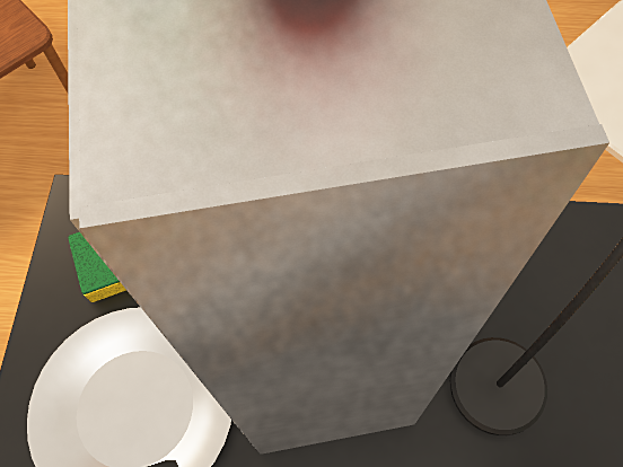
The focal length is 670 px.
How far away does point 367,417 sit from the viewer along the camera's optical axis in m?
0.748

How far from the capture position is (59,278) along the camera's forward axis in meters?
0.963

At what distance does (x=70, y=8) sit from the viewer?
28.5 centimetres

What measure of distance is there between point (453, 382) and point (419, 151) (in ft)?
2.209

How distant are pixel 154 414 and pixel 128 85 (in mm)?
687

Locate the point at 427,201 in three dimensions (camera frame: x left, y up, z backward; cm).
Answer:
(-4.7, 1.3, -27.0)

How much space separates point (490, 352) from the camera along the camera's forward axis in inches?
34.74

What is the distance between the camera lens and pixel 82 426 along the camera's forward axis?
0.874 metres

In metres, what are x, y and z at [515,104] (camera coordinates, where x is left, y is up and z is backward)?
(-0.080, 0.051, -0.259)

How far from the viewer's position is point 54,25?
90.08 inches

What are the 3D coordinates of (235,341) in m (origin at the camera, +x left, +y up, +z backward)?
(0.044, -0.063, -0.399)

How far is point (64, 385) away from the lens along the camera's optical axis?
0.889m

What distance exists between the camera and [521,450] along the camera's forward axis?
84.9cm

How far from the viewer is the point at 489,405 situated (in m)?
0.855
